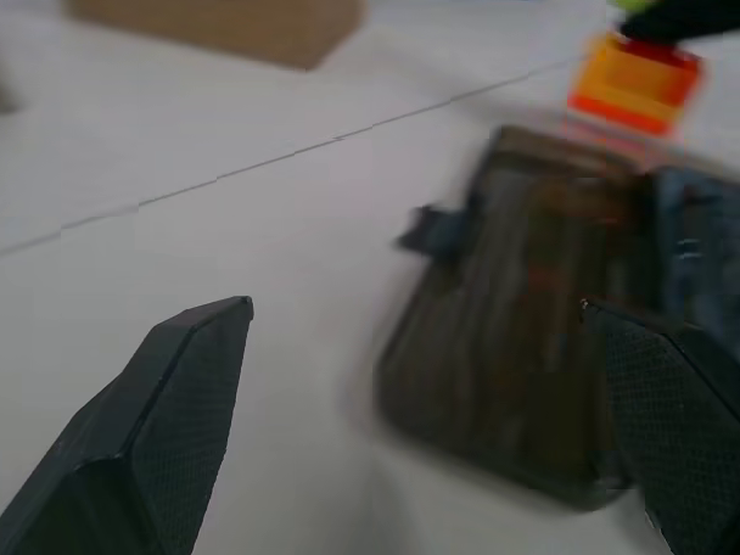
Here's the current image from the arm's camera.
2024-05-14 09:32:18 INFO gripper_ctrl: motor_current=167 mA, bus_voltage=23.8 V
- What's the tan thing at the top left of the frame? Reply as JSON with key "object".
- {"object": "cardboard box"}
- What is the true 3D distance from the surface at (441, 257) to the spot at (519, 336)? Round it. Write numbers in words.
- Five centimetres
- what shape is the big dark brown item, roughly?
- rectangular with rounded corners
- I'm checking: the spot at (519, 336) further than 8 centimetres from the camera? Write 1 for yes and 0 for no.
- 1
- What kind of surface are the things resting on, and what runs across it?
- a white surface with a thin dark line
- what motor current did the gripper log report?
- The logged motor current was 167 mA.
